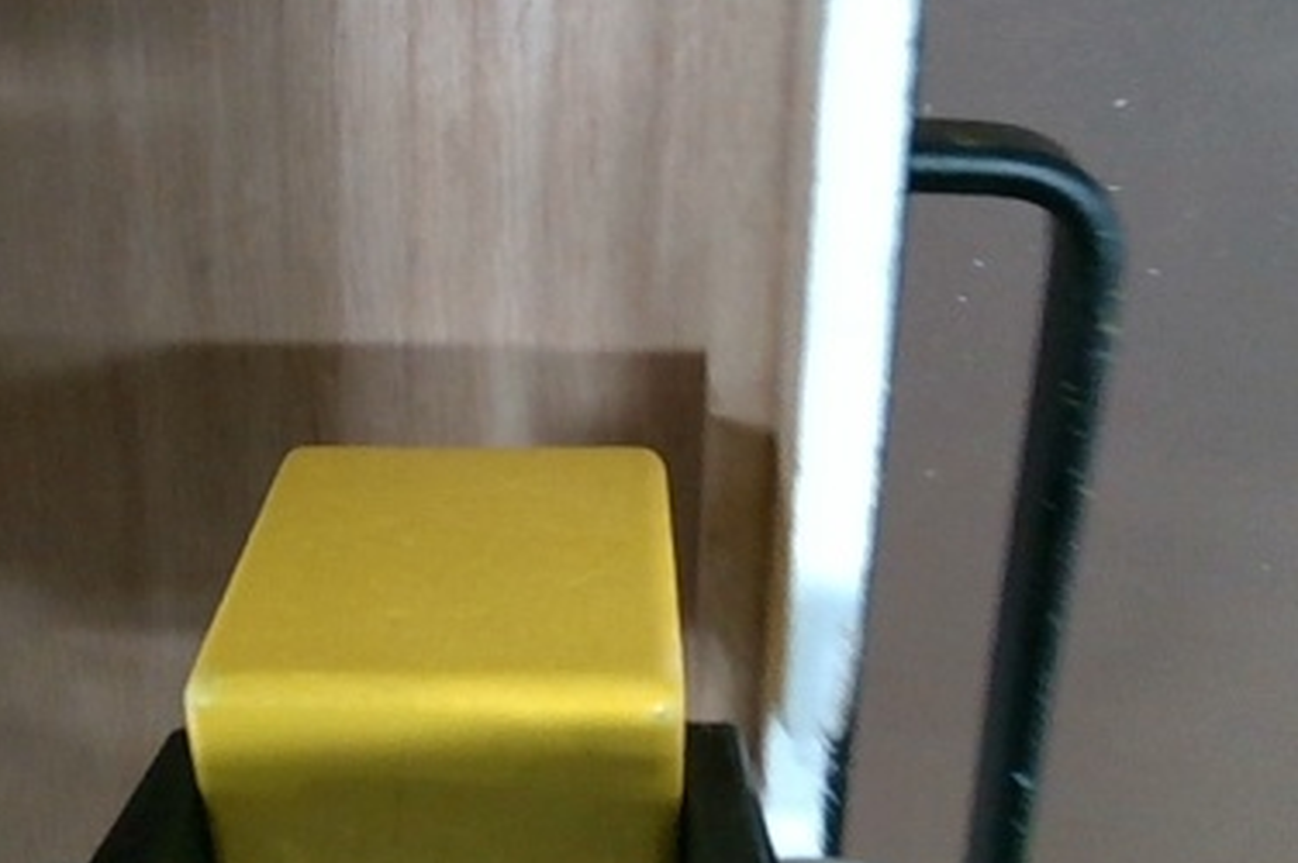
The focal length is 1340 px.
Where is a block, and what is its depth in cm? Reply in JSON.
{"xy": [440, 730], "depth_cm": 12.7}
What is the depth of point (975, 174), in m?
0.174
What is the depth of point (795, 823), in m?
0.164
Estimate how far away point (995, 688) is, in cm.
20.5
